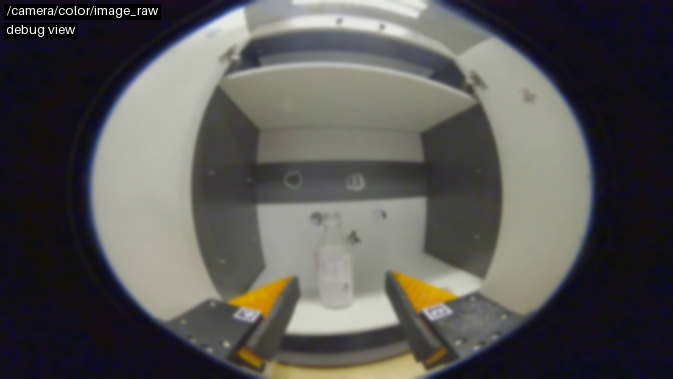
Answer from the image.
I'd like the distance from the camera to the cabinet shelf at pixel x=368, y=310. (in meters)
Approx. 0.233 metres

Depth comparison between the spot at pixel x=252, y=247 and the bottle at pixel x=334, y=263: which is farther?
The spot at pixel x=252, y=247

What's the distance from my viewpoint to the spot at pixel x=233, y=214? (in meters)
Approx. 0.284 metres

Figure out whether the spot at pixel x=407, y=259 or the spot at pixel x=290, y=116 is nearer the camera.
The spot at pixel x=290, y=116

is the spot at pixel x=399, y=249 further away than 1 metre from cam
No

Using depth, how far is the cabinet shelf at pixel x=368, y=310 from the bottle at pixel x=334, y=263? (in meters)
Approx. 0.139 metres

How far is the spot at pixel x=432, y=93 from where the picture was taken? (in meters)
Approx. 0.248 metres

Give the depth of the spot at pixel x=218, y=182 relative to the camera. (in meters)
Approx. 0.234 metres

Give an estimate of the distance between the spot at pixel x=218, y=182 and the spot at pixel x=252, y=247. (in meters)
Approx. 0.219 metres

